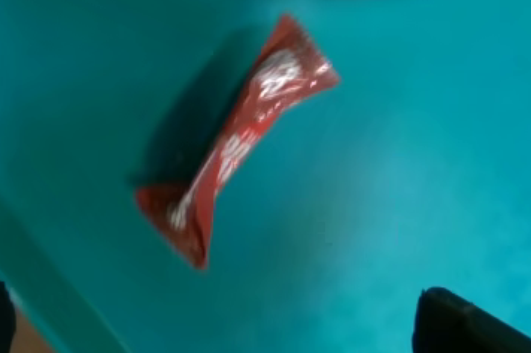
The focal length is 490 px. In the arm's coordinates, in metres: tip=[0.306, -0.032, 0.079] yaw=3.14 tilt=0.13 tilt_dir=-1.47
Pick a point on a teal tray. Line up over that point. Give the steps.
Teal tray: pixel (32, 40)
Going straight down, the gripper lands at: (214, 170)
Gap right in the image ≈ -0.062 m
Gap up in the image ≈ 0.039 m
Image right, in the arm's axes = (cos(yaw), sin(yaw)) = (cos(3.14), sin(3.14)) = (-1.000, 0.002)
Image up, in the arm's axes = (-sin(yaw), cos(yaw)) = (-0.002, -1.000)
Move = gap right · image right + gap up · image up = -0.062 · (-1.000, 0.002) + 0.039 · (-0.002, -1.000) = (0.062, -0.039) m
Goal = tip + move = (0.306, -0.032) + (0.062, -0.039) = (0.368, -0.071) m
Distance to move = √(0.062² + (-0.039)²) = 0.073 m
Lined up before moving (within 0.02 m)? 0.073 ≥ 0.02, so no
